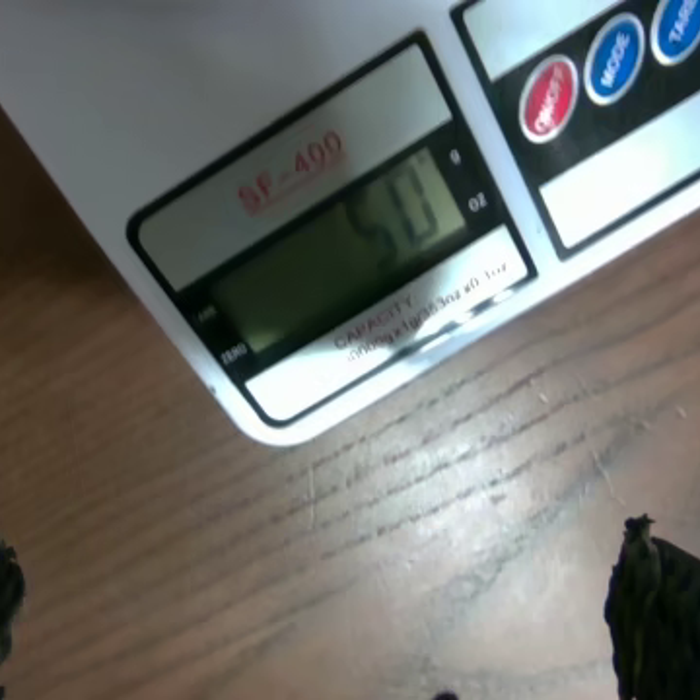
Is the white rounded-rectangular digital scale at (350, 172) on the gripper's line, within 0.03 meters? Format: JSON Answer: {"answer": false}
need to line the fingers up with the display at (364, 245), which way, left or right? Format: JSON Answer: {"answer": "right"}
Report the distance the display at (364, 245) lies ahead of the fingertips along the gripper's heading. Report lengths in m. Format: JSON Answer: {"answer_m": 0.056}
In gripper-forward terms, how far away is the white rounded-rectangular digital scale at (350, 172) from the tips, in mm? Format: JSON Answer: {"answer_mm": 57}
